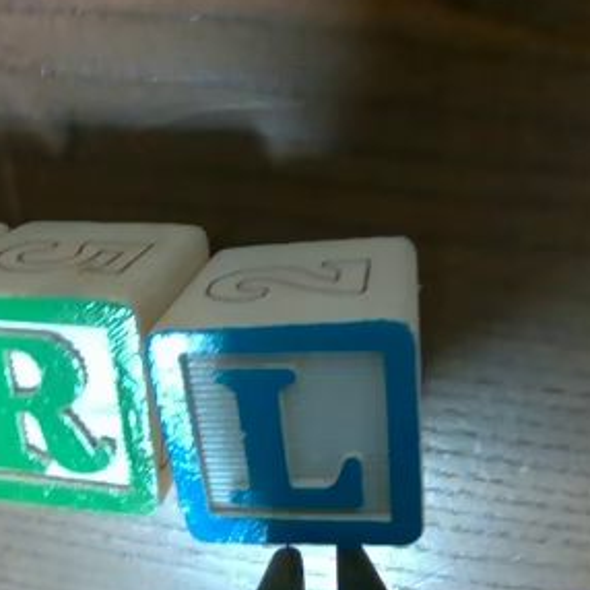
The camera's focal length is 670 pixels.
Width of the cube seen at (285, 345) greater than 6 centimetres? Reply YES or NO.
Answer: NO
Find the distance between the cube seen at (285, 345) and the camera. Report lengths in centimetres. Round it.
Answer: Its depth is about 7 centimetres.
